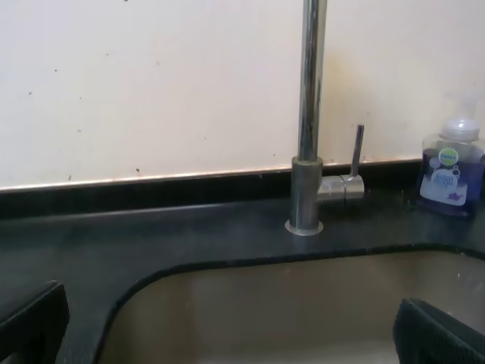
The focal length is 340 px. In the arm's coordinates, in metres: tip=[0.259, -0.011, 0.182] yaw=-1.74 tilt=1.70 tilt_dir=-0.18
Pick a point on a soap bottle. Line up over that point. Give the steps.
Soap bottle: pixel (454, 165)
Going straight down, the gripper lands: below the image
Gap right in the image ~ 0.226 m
Gap up in the image ~ 0.297 m
Image right, in the arm's axes = (cos(yaw), sin(yaw)) = (cos(-1.74), sin(-1.74)) = (-0.168, -0.986)
Image up, in the arm's axes = (-sin(yaw), cos(yaw)) = (0.986, -0.168)
Move = gap right * image right + gap up * image up = 0.226 * (-0.168, -0.986) + 0.297 * (0.986, -0.168) = (0.255, -0.273) m
Target = tip + move = (0.259, -0.011) + (0.255, -0.273) = (0.514, -0.284) m
Length of the move = sqrt(0.255**2 + (-0.273)**2) = 0.374 m
Lined up before the move (within 0.02 m)? 0.374 >= 0.02, so no
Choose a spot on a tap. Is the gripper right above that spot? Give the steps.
Tap: pixel (311, 114)
Going straight down, the gripper lands: below the image
Gap right in the image ~ 0.061 m
Gap up in the image ~ 0.282 m
Image right, in the arm's axes = (cos(yaw), sin(yaw)) = (cos(-1.74), sin(-1.74)) = (-0.168, -0.986)
Image up, in the arm's axes = (-sin(yaw), cos(yaw)) = (0.986, -0.168)
Move = gap right * image right + gap up * image up = 0.061 * (-0.168, -0.986) + 0.282 * (0.986, -0.168) = (0.268, -0.108) m
Target = tip + move = (0.259, -0.011) + (0.268, -0.108) = (0.527, -0.119) m
Length of the move = sqrt(0.268**2 + (-0.108)**2) = 0.289 m
Lined up (within 0.02 m)? 0.289 >= 0.02, so no
